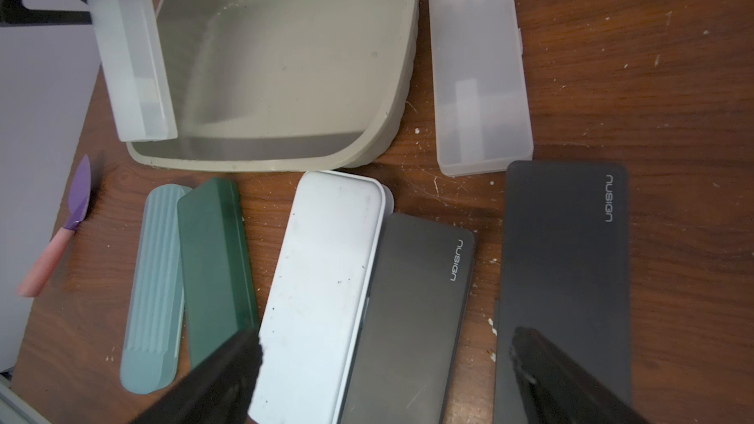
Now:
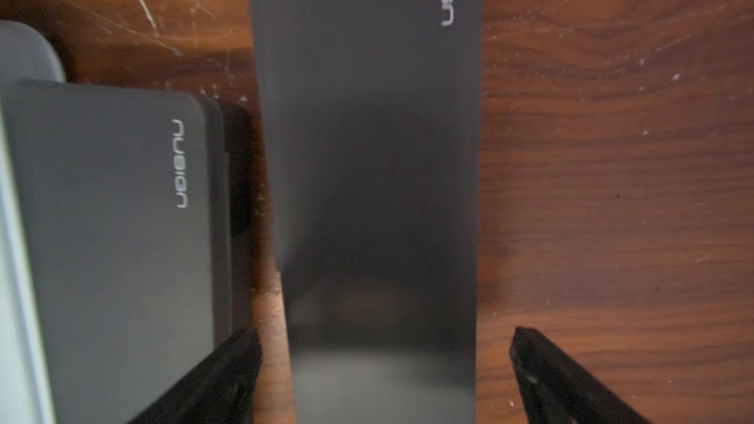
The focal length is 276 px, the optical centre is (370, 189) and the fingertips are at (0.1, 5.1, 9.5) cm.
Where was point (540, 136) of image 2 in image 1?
[674, 287]
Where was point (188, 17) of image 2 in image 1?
[455, 190]
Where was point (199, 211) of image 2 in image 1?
[460, 283]
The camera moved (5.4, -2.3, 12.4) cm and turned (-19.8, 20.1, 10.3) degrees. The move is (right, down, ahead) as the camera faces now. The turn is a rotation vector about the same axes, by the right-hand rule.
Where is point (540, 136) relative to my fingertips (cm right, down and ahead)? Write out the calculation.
Match in image 1: (674, 287)
Lens distortion: small, but non-square pixels can throw off triangulation
Depth by eye ≈ 11.1 cm
Right of the camera = (x - centre x) × depth / focal length = (540 - 370) × 11.1 / 276 = 6.8 cm
Down from the camera = (y - centre y) × depth / focal length = (136 - 189) × 11.1 / 276 = -2.1 cm
From the fingertips = (right, down, depth) - fingertips = (6.8, -2.1, 11.1) - (0.1, 5.1, 9.5) = (6.7, -7.2, 1.6) cm
Is that point where the fingertips would close? no
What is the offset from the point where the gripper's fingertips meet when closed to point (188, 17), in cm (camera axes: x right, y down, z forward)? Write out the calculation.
Match in image 1: (455, 190)
Lens distortion: small
Corrected for the turn = (455, 190) rotated by (19.8, -20.1, -10.3) degrees = (347, 85)
Parallax in x = 347 - 188 = 159 px
Pixels from centre = 347 - 370 = -23 px
Depth = (focal length × move right - pixels from centre × move ahead) / parallax = (276 × 5.4 - (-23) × 12.4) / 159 = (1490.4 - (-285.2)) / 159 = 1775.6 / 159 = 11.2 cm
Right of the camera ≈ -7.4 cm
Down from the camera ≈ -6.5 cm
From the fingertips = (right, down, depth) - fingertips = (-7.4, -6.5, 11.2) - (0.1, 5.1, 9.5) = (-7.5, -11.6, 1.7) cm
Is that point where the fingertips would close? no
